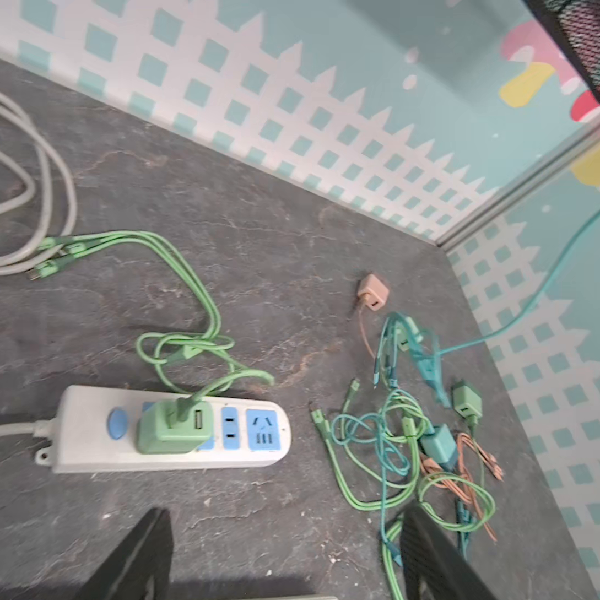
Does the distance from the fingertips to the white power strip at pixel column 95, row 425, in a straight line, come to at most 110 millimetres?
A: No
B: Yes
A
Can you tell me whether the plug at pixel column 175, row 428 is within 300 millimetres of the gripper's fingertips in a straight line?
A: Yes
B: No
A
